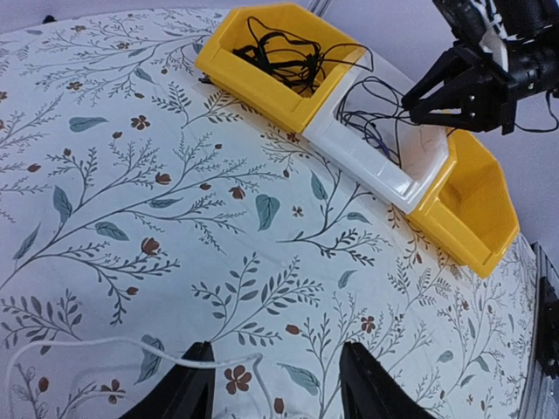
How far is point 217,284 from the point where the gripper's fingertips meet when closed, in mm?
89

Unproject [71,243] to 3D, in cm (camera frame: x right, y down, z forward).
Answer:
(-12.2, 2.2, 14.7)

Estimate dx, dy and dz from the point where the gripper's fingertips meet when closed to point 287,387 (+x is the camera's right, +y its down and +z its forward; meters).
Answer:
(0.006, 0.055, 0.060)

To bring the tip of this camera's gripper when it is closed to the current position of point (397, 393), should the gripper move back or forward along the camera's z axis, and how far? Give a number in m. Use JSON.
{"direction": "back", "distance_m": 0.034}

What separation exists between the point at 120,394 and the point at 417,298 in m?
0.235

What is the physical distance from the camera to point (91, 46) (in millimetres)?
247

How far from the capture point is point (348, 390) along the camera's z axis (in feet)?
0.277

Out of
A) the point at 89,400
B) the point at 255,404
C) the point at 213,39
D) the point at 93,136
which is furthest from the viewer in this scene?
the point at 213,39

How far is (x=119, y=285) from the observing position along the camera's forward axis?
5.82 inches

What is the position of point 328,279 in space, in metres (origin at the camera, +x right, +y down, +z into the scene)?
(0.038, 0.054, 0.209)

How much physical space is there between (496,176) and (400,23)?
0.393 m

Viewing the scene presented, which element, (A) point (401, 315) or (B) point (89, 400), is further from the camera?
(A) point (401, 315)

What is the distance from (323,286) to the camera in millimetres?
204

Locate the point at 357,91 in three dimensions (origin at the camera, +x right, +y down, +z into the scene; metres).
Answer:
(0.106, -0.150, 0.363)

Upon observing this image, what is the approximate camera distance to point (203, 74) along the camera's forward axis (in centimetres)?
28.8

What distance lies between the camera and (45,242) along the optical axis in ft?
0.458

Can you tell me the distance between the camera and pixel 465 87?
22.0 cm

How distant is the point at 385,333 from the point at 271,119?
21.8cm

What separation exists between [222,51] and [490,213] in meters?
0.343

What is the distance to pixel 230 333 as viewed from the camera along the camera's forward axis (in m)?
0.160

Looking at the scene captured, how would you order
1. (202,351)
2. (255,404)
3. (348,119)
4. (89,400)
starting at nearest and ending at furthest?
(202,351), (89,400), (255,404), (348,119)

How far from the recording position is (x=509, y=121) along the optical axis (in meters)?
0.219

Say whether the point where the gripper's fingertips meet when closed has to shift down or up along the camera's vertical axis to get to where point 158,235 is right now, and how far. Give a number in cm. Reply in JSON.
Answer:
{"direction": "up", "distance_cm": 3.3}

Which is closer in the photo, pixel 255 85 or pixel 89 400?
pixel 89 400

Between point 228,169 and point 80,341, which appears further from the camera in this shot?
point 228,169

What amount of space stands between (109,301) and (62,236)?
50 mm

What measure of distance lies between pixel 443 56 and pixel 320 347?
29.3cm
